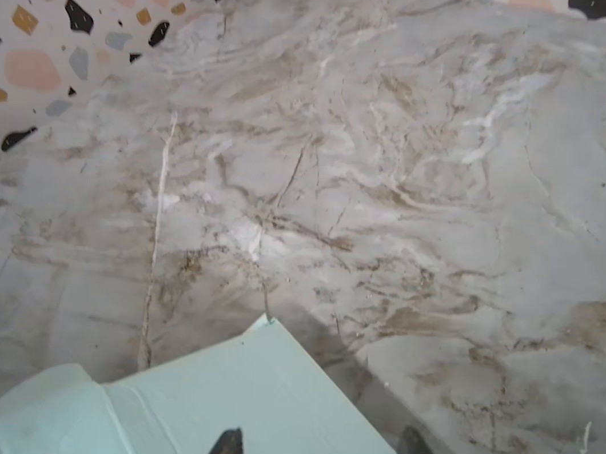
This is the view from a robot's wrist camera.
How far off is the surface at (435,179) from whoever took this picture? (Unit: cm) 32.7 centimetres, roughly.
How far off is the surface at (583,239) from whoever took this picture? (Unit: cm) 26.9 centimetres, roughly.
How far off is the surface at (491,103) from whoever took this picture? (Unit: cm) 36.6 centimetres, roughly.
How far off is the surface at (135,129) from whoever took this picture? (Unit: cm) 45.8 centimetres, roughly.
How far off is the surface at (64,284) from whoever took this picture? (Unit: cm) 34.6 centimetres, roughly.
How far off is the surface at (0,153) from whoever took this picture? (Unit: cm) 54.2 centimetres, roughly.
